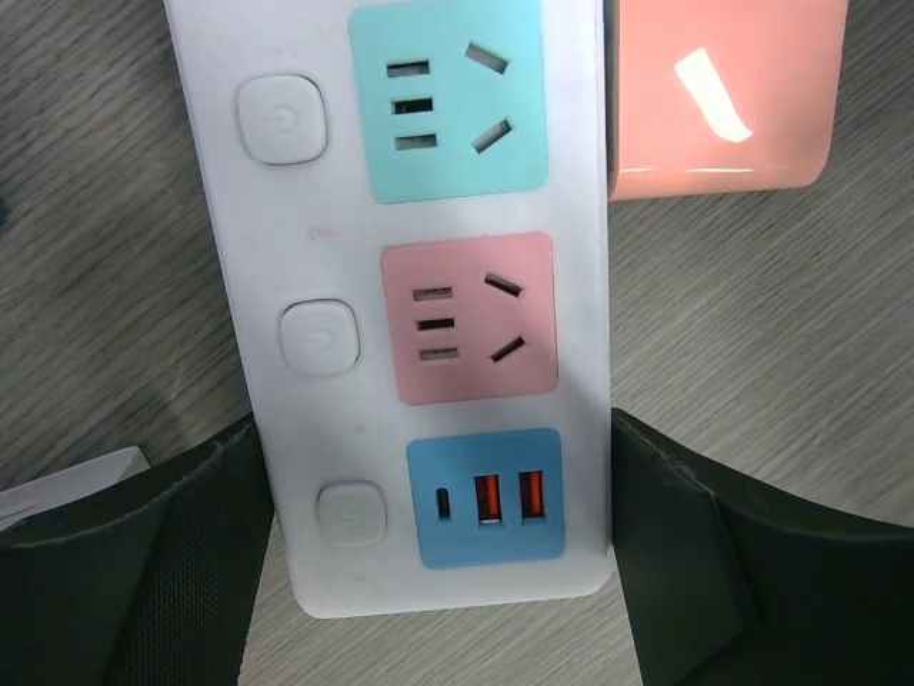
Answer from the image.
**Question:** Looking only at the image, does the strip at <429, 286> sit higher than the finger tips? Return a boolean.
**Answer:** True.

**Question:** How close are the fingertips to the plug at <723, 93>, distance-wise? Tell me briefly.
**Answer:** The plug at <723, 93> lies roughly 3.8 in from the fingertips.

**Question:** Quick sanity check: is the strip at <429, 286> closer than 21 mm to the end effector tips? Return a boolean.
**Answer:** False

